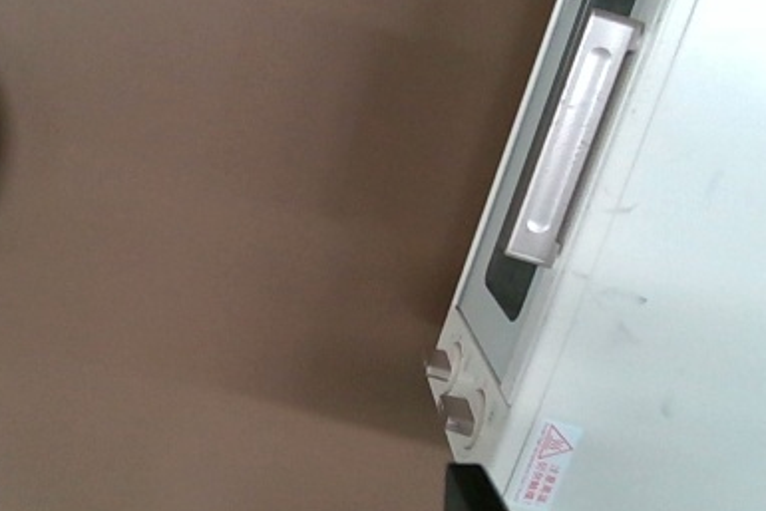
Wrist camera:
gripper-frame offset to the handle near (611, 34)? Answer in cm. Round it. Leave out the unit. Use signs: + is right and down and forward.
(+17, -11, +24)
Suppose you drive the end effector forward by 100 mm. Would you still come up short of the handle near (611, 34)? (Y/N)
Y
